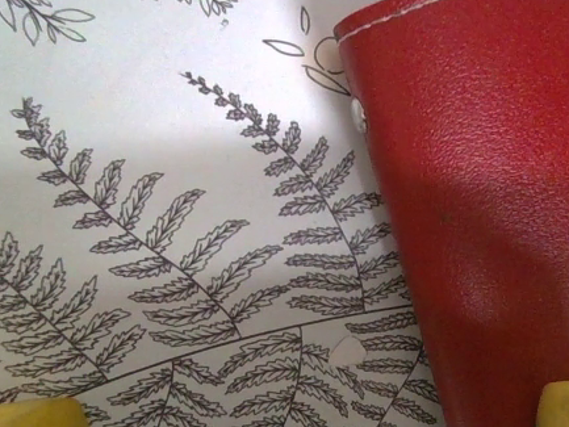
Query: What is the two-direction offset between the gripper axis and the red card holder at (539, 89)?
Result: right 3.8 cm and up 5.3 cm
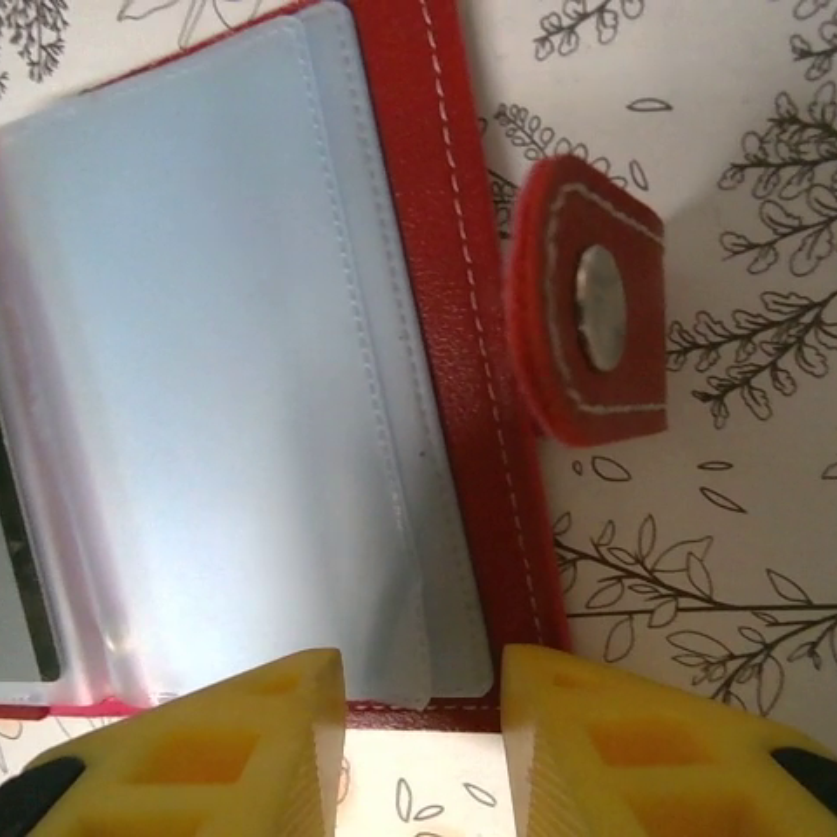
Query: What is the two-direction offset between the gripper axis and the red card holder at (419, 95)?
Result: left 0.0 cm and up 7.2 cm
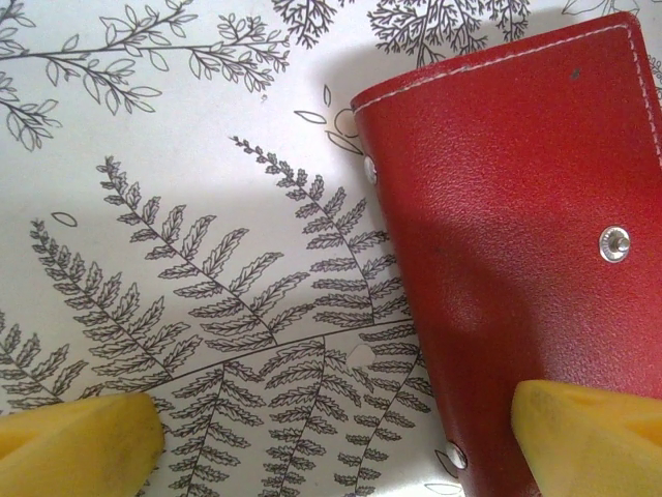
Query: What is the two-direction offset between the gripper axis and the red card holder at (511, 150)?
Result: right 3.8 cm and up 5.3 cm
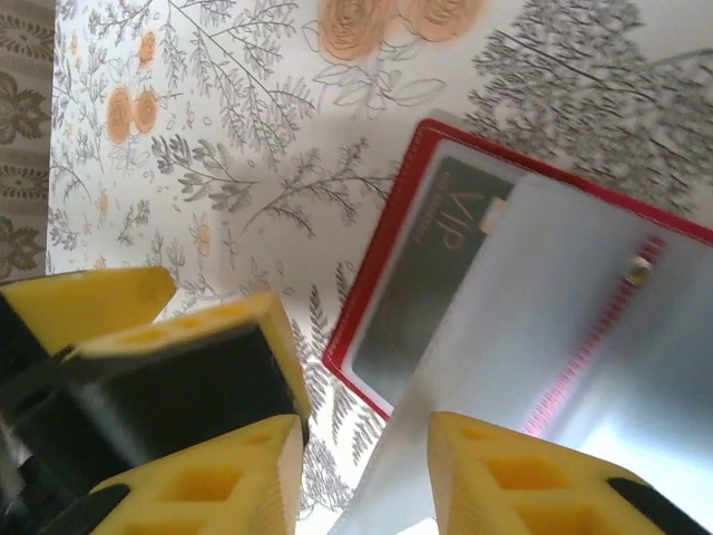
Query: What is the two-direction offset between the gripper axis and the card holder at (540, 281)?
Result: right 5.2 cm and up 1.5 cm
